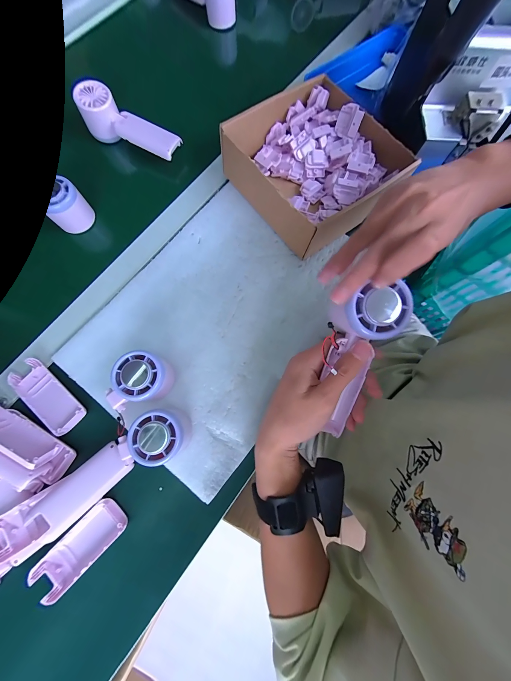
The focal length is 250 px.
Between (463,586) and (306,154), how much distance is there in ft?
1.625

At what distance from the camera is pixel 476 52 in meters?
0.283

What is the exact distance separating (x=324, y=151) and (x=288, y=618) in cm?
58.1

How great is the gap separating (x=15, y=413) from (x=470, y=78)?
703 millimetres

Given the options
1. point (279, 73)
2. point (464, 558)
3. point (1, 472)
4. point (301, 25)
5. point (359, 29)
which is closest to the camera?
point (464, 558)

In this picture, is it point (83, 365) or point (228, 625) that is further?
point (228, 625)

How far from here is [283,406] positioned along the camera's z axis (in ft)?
0.739

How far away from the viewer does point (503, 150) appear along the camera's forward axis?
0.211 metres

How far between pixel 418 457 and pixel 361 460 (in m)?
0.094

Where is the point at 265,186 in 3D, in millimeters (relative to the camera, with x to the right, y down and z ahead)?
(14, -205, 329)

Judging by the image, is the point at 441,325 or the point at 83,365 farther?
the point at 441,325

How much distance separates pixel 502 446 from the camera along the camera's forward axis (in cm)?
17.5

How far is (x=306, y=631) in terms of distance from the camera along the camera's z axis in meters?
0.217

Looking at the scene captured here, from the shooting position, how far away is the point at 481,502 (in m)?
0.166

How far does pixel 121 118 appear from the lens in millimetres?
397

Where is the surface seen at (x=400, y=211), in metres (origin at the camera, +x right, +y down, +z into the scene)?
(0.114, -0.102, 0.195)

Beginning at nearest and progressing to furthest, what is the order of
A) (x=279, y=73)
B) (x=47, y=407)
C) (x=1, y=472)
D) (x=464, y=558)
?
(x=464, y=558), (x=1, y=472), (x=47, y=407), (x=279, y=73)

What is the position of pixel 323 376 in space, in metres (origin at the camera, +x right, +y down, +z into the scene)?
(0.066, 0.035, 0.238)

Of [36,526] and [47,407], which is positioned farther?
[47,407]

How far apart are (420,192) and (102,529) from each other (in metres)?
0.465

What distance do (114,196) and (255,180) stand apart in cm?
37.4

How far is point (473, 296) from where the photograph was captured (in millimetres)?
513

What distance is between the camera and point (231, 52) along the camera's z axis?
1.782 ft
